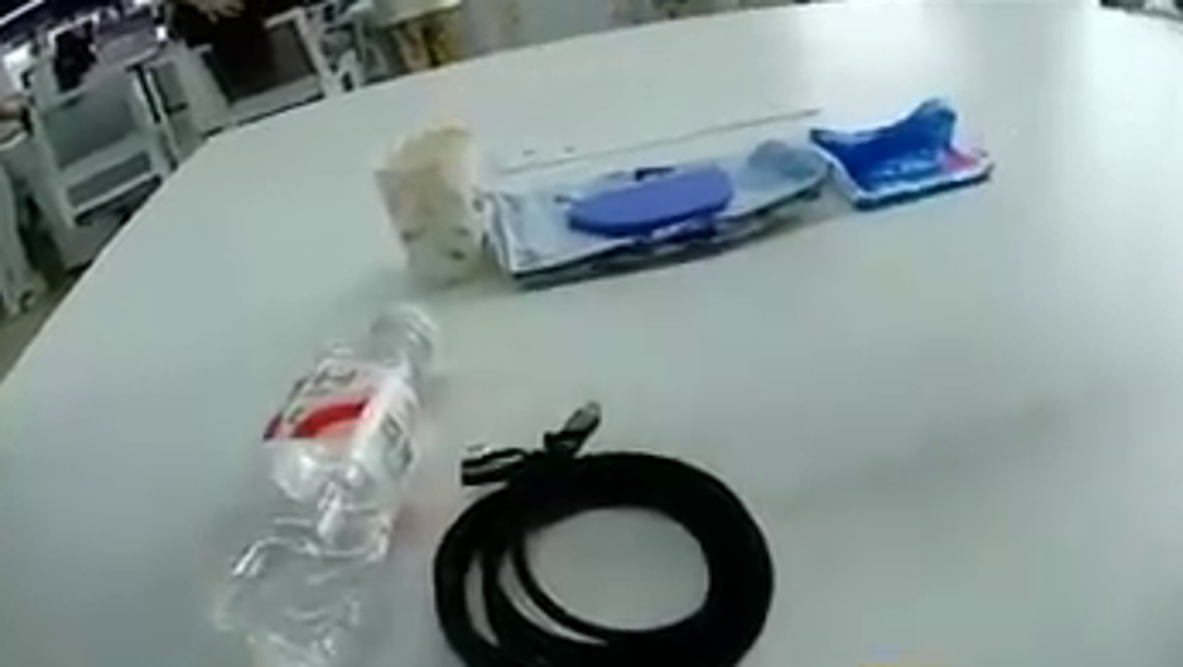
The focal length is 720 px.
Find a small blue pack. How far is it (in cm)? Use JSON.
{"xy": [907, 159], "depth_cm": 45.0}
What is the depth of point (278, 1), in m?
2.143
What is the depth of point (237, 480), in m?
0.314
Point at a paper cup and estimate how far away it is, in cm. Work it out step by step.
Position in the image: (435, 196)
Edges: (392, 219), (485, 196)
Apparent size = sqrt((485 - 392)^2 + (219 - 196)^2) = 96 px
True size: about 5.6 cm
Depth = focal length * true size / apparent size = 720 * 5.6 / 96 = 42.0 cm
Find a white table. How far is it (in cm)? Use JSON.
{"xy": [1047, 377], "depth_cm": 26.7}
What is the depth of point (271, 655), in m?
0.219
